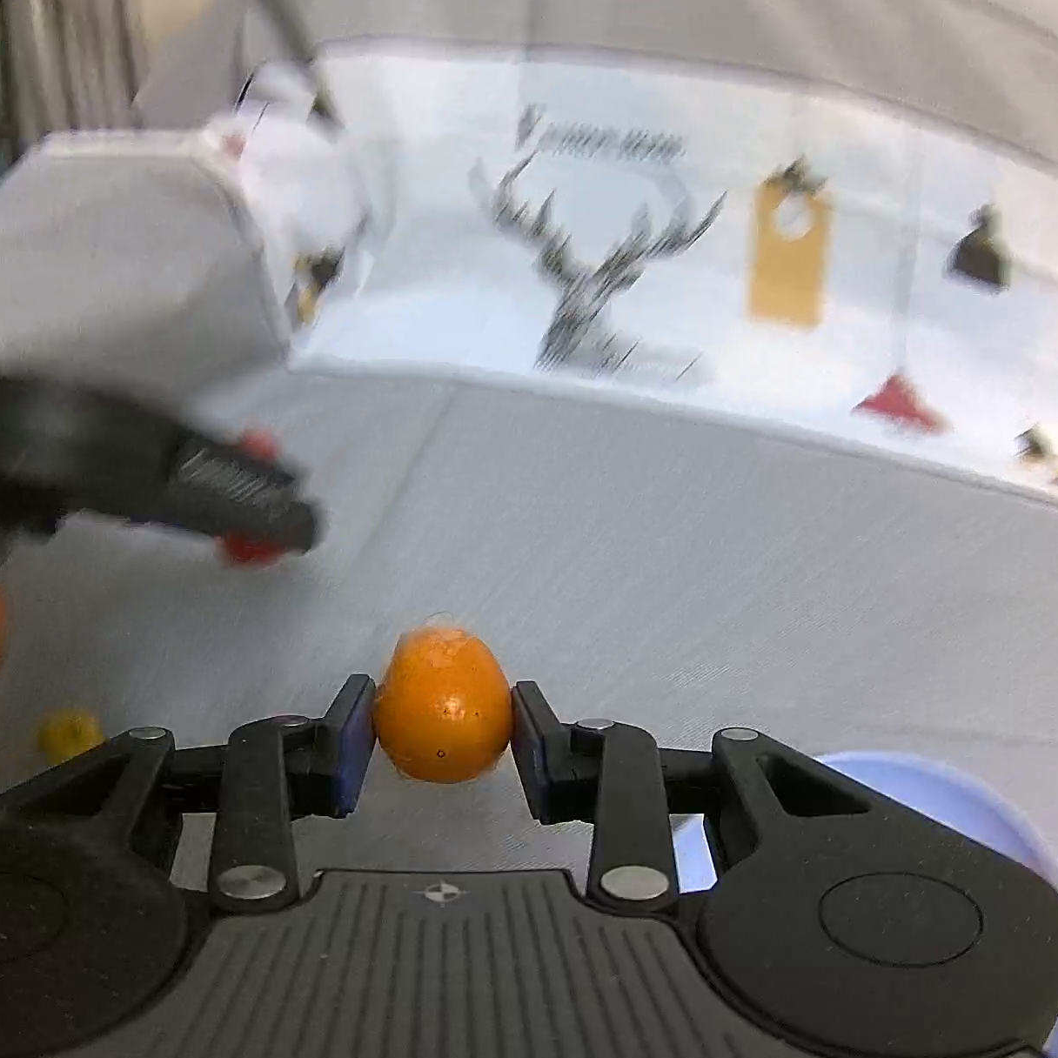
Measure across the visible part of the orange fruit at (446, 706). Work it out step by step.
True size: about 3.4 cm
Opposite edges: (430, 782), (463, 628)
Size in pixels = sqrt((463 - 430)^2 + (782 - 628)^2) = 157 px
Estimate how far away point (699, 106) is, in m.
0.390
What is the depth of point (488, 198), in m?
0.462
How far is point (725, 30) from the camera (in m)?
0.350
